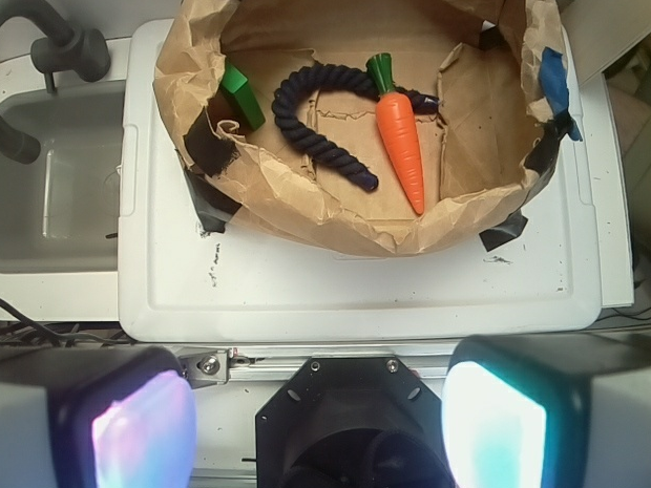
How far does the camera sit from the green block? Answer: ~24 centimeters
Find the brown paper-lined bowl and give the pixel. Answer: column 334, row 215
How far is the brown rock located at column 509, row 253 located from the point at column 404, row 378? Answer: Brown rock not found
